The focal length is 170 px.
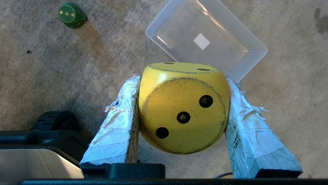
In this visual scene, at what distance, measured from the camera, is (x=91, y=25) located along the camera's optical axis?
19.57 inches

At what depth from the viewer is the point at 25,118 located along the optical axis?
0.56 metres

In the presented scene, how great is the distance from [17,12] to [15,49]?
0.352ft

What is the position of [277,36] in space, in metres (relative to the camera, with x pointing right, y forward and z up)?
(0.328, 0.486, 0.161)

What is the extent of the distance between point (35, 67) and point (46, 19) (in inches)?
5.78

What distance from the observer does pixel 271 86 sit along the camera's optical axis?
51.5 centimetres

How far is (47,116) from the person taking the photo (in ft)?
1.51

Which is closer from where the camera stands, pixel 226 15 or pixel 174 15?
pixel 226 15

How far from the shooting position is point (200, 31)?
48.8cm

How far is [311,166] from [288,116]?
0.672ft

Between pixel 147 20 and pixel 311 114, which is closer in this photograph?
pixel 147 20

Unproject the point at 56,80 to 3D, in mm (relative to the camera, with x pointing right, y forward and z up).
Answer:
(-335, 532, 36)

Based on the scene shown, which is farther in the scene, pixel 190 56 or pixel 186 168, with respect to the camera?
pixel 186 168

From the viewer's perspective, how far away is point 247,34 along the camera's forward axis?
0.43m

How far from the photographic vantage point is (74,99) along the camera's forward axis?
542 mm

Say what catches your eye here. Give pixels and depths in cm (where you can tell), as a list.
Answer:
- green die (71, 15): 44.5 cm
- wheel (54, 120): 44.9 cm
- clear box (250, 64)
- yellow die (183, 107)

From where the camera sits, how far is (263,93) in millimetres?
519

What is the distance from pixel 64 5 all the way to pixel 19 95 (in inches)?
12.86
